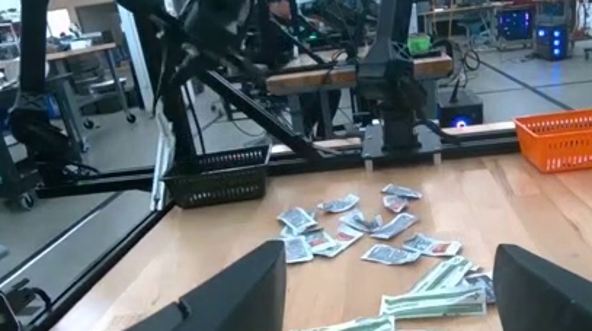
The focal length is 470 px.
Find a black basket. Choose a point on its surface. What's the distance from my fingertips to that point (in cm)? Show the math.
Where the fingertips would meet: at (392, 275), depth ~ 10.9 cm
Black basket: at (223, 179), depth ~ 67.9 cm
Ahead = object depth - fingertip depth = 67.9 - 10.9 = 57.0 cm
Right of the fingertips ~ -18.7 cm
Down from the fingertips ~ -4.1 cm
Straight-line distance = sqrt(ahead**2 + right**2 + down**2) = sqrt(57.0**2 + (-18.7)**2 + (-4.1)**2) = 60.1 cm
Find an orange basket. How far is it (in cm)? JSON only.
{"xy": [582, 138], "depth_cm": 62.7}
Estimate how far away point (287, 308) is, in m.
0.42
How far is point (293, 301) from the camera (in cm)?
43.0
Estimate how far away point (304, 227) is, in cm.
56.9
